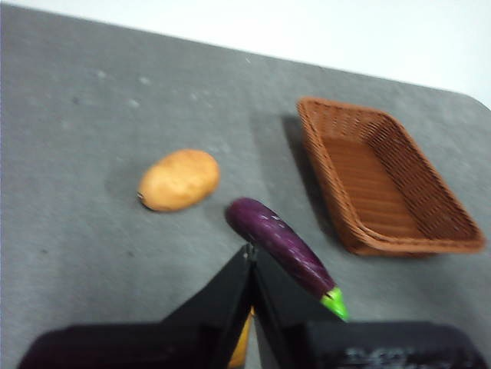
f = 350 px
Prompt: Would sliding the purple eggplant a little leftward in the image bring it nearer to the orange-brown potato?
Response: yes

Prompt: If the screen darkens row by row starting at the bottom, which of the purple eggplant or the orange-brown potato goes dark first?
Response: the purple eggplant

Prompt: Which should a helper touch first if told to work through the objects from right to left in this photo, the purple eggplant or the orange-brown potato?
Response: the purple eggplant

